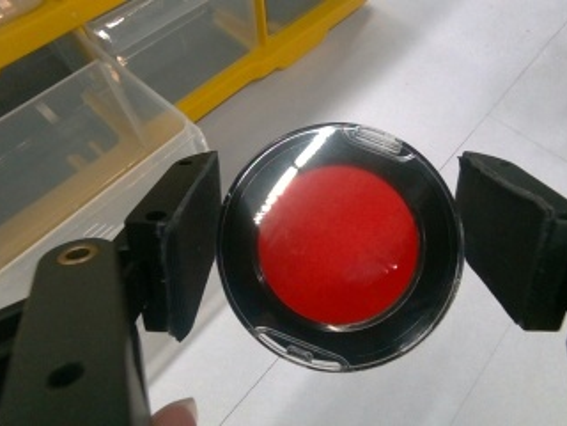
please estimate depth for pixel (551, 94)
A rough figure will do. Say it as you would aloud.
Thirty-one centimetres.
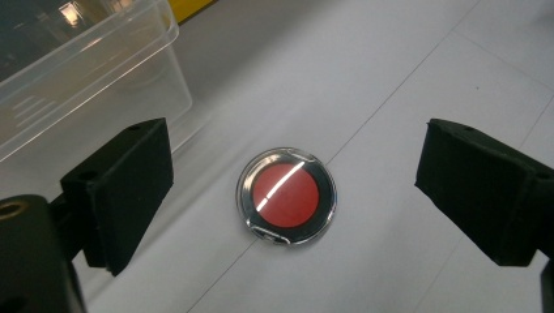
please estimate depth for pixel (264, 279)
A rough figure will do. Say it as you would aloud.
Sixteen centimetres.
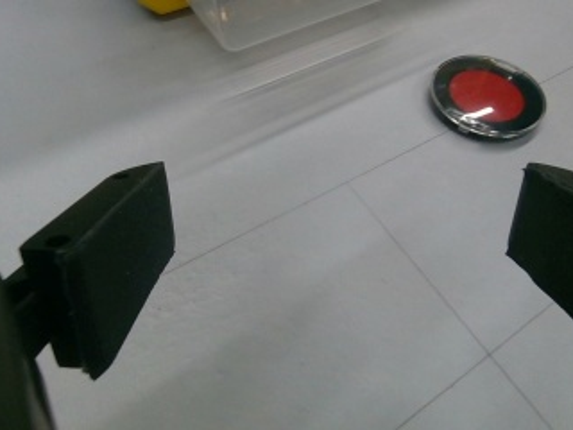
please estimate depth for pixel (122, 45)
A rough figure will do. Say it as you would aloud.
Twenty-four centimetres.
